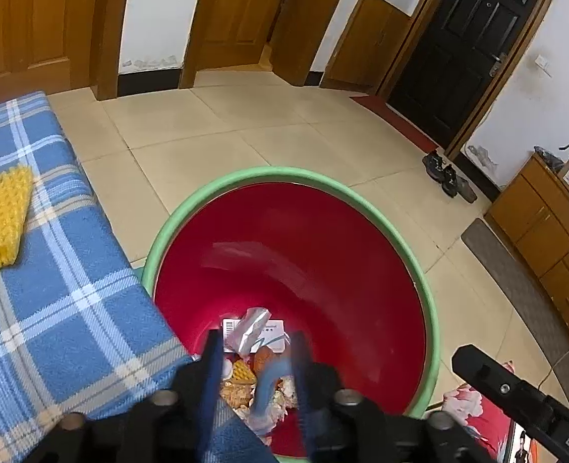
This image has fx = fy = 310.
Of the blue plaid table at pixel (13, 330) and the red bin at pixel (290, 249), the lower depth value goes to the blue plaid table.
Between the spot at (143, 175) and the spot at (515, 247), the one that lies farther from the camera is the spot at (515, 247).
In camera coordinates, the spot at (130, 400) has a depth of 11.1 cm.
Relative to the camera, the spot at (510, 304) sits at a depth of 128.0 cm.
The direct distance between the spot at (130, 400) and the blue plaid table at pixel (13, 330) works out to 7.3 cm.
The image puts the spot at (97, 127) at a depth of 108.5 cm.
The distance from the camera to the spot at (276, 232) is 32.3 cm.
